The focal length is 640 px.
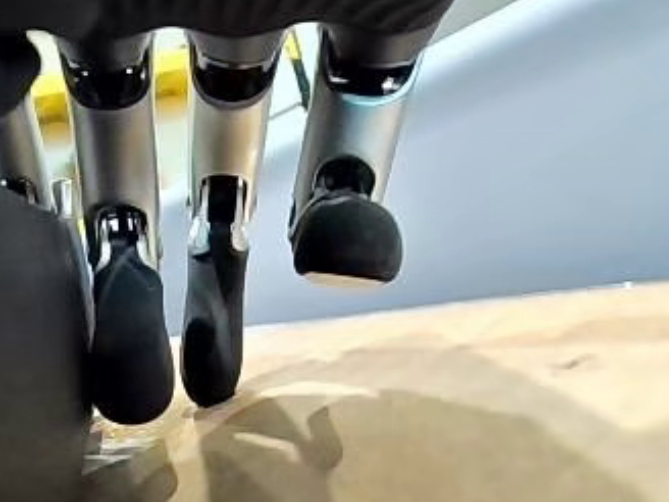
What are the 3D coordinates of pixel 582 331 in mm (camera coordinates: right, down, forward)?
(47, 16, 137)

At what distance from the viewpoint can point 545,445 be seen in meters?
0.087

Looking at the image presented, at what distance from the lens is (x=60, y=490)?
85 millimetres

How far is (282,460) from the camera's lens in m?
0.101

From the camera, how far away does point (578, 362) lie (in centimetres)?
12.0

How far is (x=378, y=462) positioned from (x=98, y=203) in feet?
0.284

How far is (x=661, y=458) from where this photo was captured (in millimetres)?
82

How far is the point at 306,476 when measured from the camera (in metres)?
0.092

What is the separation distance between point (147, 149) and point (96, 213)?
18 mm

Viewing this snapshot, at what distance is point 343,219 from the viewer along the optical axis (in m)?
0.120

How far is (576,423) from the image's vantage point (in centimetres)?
9.7

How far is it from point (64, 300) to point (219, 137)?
5.2 cm

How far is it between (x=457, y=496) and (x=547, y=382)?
41 mm

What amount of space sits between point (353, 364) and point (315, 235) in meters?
0.042

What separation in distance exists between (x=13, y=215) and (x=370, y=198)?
7.0 cm

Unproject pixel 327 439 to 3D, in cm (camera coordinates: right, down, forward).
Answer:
(-0.1, 3.1, 10.4)

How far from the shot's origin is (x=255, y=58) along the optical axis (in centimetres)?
11.8

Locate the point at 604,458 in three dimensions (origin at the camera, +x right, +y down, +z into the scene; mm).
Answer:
(33, 26, 85)
